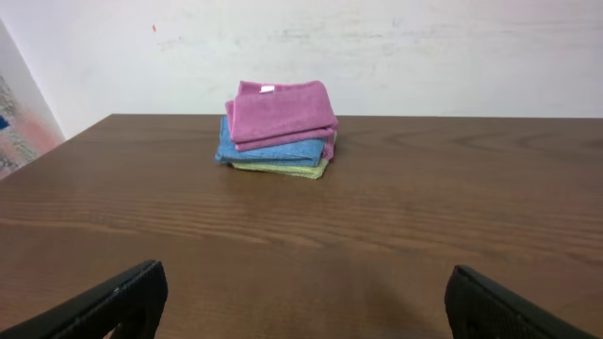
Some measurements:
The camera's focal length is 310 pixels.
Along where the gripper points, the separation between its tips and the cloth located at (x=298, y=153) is 12.1in.
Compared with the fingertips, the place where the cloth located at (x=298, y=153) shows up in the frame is higher.
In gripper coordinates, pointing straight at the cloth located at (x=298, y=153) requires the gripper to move down.
